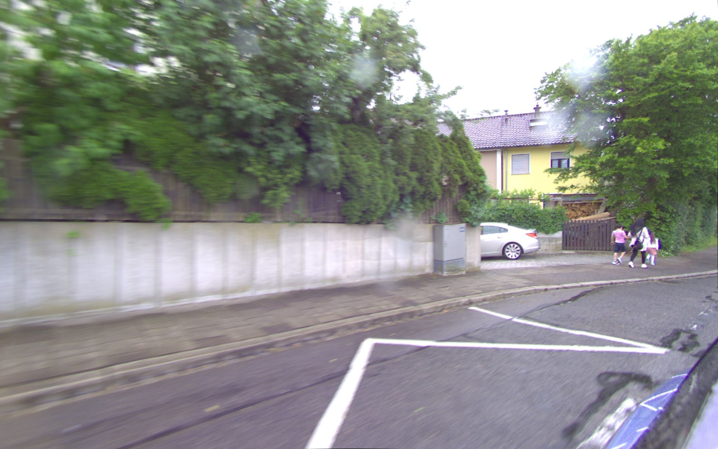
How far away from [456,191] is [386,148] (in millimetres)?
2612

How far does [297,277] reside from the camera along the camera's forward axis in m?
6.91

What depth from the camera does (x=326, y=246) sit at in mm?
7292

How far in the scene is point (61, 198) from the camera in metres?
4.67

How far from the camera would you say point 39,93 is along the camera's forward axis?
4.66m

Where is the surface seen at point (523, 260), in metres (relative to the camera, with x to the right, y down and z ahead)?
(6.06, 1.37, 13.28)

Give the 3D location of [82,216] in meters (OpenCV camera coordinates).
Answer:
(-3.55, -0.05, 4.85)

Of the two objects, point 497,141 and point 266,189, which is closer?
point 266,189

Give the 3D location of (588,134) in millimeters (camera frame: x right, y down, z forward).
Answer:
(9731, -3432, 15413)

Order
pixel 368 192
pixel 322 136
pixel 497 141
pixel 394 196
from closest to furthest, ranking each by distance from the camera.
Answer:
pixel 322 136, pixel 368 192, pixel 394 196, pixel 497 141

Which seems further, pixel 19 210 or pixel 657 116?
pixel 657 116

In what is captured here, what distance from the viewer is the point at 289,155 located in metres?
5.96

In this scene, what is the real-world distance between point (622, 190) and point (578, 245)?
269cm

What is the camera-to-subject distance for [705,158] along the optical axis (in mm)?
12846

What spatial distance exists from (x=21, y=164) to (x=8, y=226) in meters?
0.78

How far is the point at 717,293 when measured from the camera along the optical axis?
8.08 meters

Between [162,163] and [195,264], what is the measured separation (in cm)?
153

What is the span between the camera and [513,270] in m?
10.2

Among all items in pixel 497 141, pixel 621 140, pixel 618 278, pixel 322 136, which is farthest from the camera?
pixel 497 141

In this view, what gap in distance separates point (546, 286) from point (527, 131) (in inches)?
853

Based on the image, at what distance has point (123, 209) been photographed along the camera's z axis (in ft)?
16.8

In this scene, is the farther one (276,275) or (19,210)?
(276,275)

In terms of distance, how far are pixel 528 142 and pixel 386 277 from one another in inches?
841
